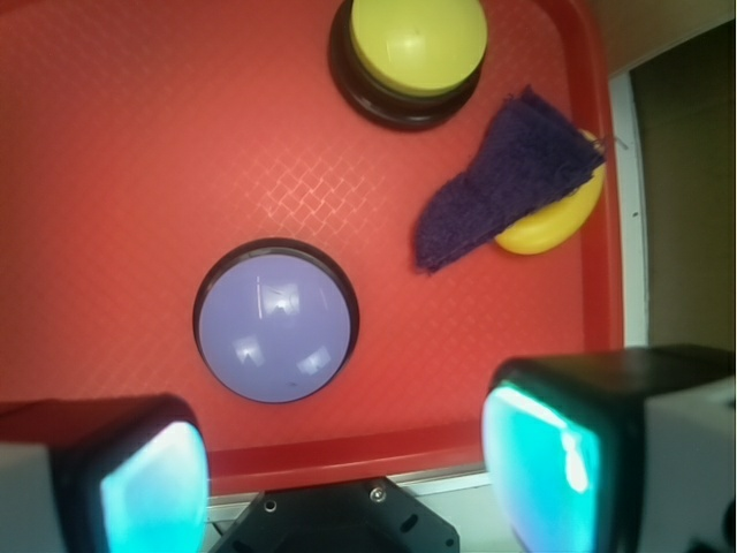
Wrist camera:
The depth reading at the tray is 19.5cm.
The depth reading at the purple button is 17.8cm.
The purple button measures 8.0cm across.
